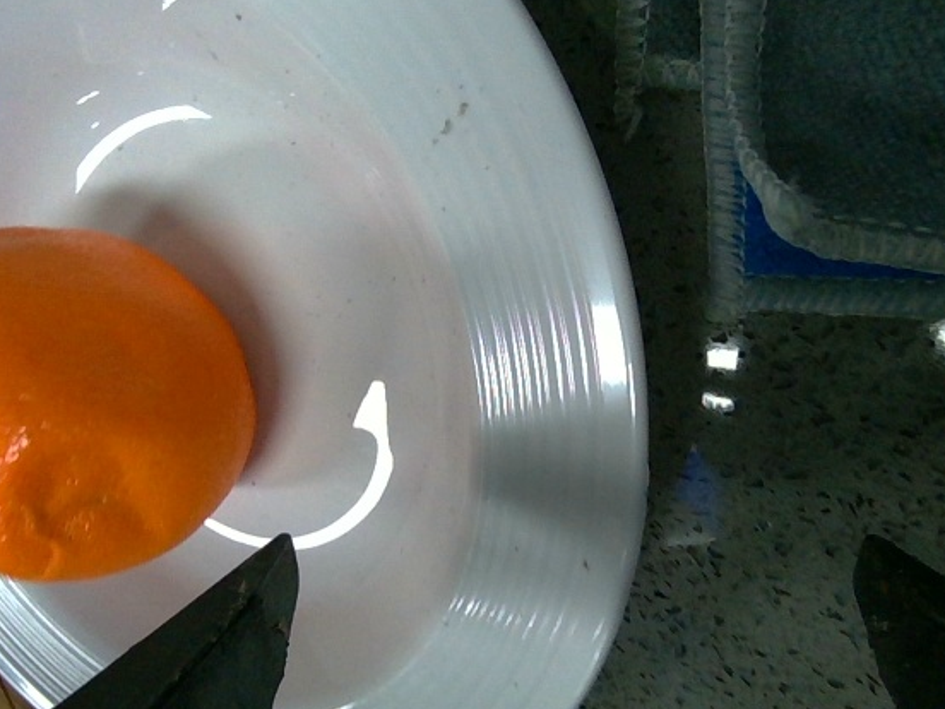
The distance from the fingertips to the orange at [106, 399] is 8.1 cm.
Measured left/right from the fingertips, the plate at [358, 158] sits 3.5 cm to the left.
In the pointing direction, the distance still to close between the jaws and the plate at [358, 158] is 5.2 cm.
